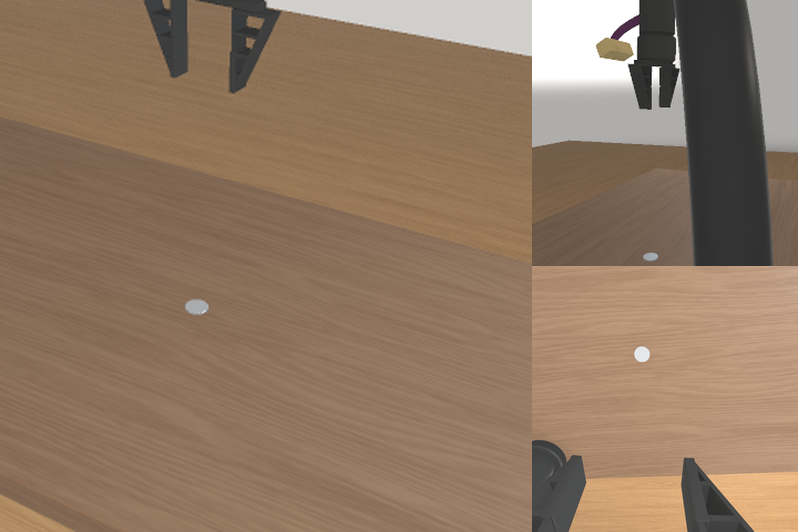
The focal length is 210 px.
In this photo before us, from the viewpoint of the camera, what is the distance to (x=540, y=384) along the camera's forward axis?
0.339m

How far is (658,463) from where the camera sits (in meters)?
0.416

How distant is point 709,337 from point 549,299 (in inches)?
9.63

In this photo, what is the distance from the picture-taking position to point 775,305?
1.018 feet

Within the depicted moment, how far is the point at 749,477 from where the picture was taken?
124.9 cm

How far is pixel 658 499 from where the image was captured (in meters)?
1.297

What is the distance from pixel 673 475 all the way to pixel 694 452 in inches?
2.81

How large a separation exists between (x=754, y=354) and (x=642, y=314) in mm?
185

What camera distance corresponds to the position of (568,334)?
0.309m

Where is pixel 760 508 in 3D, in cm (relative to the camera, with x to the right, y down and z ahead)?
(60.2, 69.0, 135.4)

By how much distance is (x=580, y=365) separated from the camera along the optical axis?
0.330m

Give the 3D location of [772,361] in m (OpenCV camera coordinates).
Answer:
(0.170, -0.059, 0.343)

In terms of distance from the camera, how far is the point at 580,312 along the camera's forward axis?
0.978 ft

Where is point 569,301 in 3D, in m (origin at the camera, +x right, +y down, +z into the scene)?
(-0.140, -0.142, 0.292)

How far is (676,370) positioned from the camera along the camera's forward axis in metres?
0.341

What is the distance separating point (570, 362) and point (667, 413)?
0.611ft
